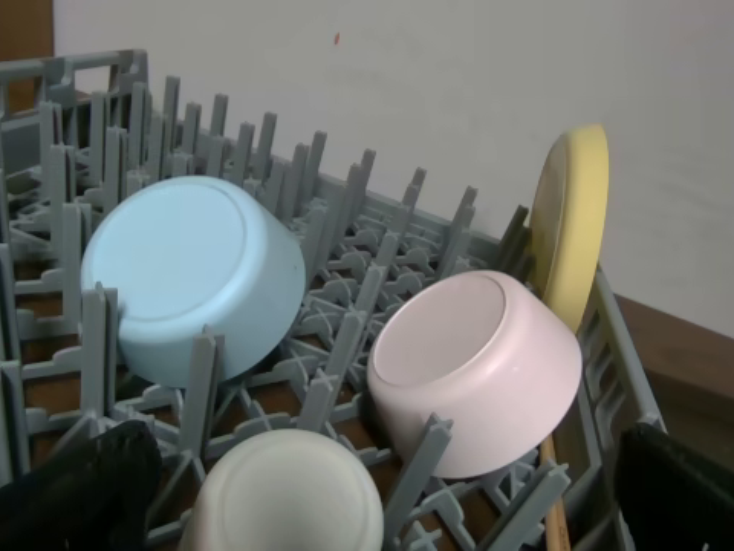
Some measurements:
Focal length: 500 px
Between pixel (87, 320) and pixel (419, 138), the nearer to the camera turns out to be pixel (87, 320).
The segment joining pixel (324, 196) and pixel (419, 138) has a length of 133 millimetres.
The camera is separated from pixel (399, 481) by 228 millimetres.
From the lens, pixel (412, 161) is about 599 millimetres away.
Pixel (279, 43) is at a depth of 576 millimetres.
